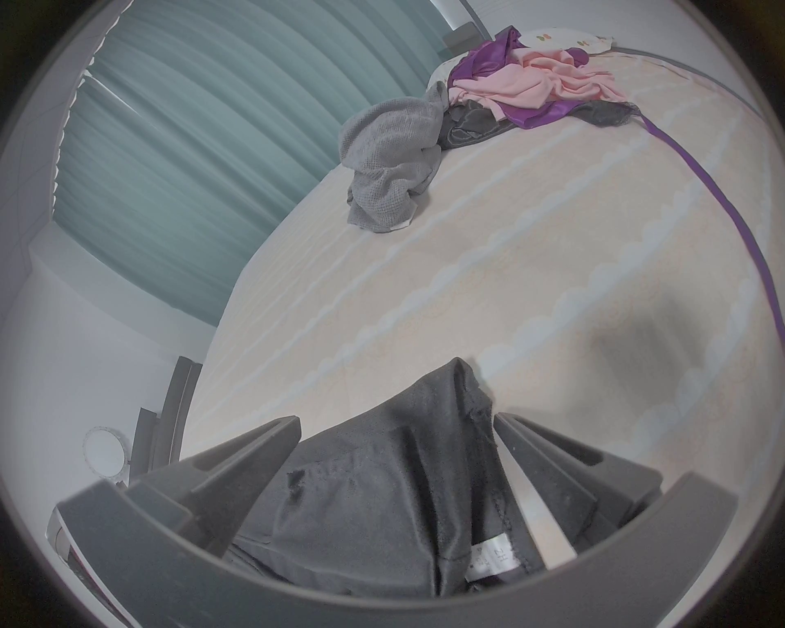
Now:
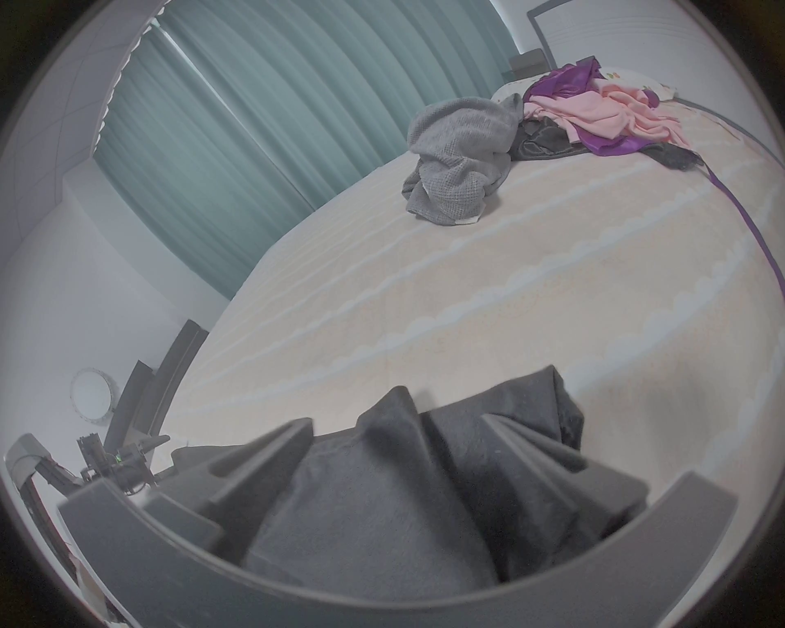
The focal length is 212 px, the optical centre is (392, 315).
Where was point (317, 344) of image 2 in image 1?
[292, 363]
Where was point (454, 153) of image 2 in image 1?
[377, 165]
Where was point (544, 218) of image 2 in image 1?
[466, 211]
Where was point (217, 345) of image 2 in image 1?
[212, 376]
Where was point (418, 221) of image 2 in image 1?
[361, 231]
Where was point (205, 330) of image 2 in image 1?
[198, 363]
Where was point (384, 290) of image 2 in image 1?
[338, 305]
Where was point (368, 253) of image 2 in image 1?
[324, 270]
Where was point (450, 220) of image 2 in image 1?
[385, 228]
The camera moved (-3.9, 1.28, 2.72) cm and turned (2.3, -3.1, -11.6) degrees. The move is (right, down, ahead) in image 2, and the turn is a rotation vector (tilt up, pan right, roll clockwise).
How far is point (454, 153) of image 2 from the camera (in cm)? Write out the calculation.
Same point in image 1: (377, 165)
Lens distortion: too large to triangulate
Depth by eye ≈ 19.0 cm
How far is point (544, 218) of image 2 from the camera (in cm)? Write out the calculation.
Same point in image 1: (466, 211)
Lens distortion: too large to triangulate
Depth by eye ≈ 15.5 cm
